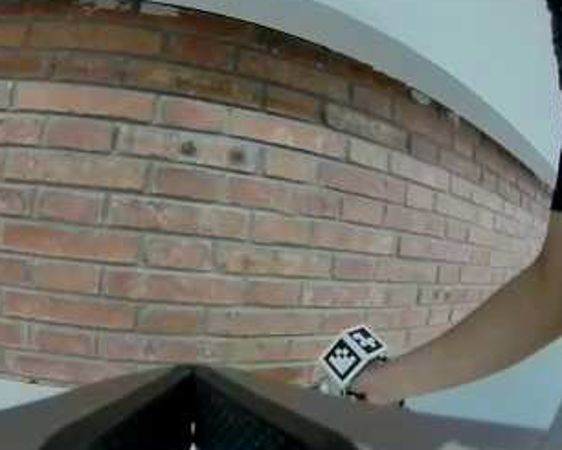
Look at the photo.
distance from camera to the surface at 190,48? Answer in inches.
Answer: around 15.8 inches
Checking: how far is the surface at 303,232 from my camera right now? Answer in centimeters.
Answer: around 52.0 centimeters
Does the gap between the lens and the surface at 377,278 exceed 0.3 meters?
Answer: yes
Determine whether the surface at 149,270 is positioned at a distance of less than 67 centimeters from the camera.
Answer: yes
